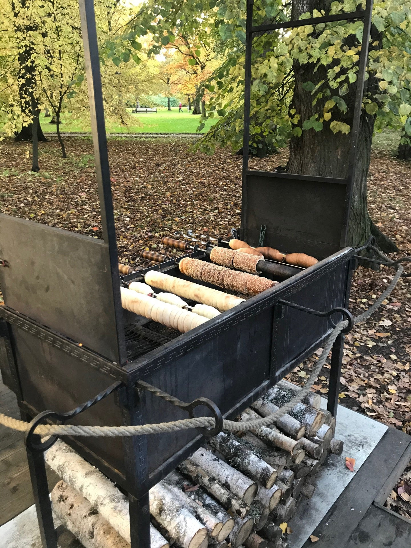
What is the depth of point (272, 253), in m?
3.777
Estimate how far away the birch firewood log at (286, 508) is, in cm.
272.1
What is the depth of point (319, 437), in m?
3.127
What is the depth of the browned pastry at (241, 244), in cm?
388.1
